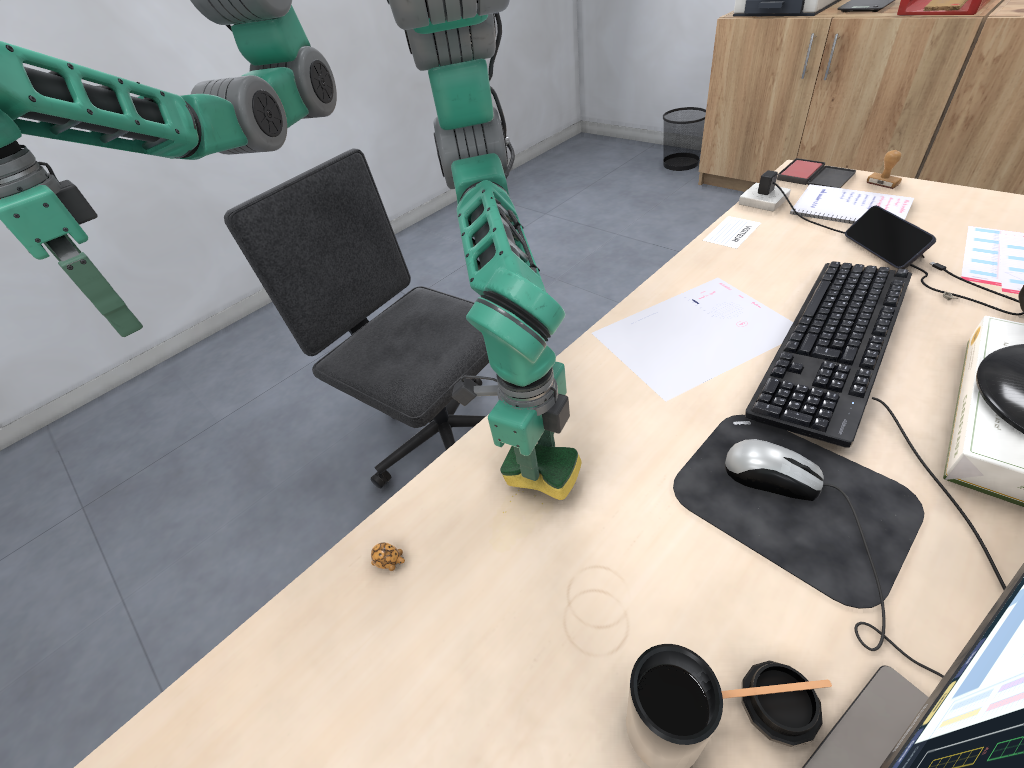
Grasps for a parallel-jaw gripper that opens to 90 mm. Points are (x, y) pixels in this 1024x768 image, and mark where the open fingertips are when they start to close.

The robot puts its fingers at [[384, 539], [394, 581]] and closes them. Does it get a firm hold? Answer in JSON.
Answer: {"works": true}

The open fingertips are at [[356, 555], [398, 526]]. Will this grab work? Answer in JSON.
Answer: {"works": false, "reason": "misses"}

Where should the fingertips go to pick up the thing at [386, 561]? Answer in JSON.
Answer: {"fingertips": [[361, 574], [413, 543]]}

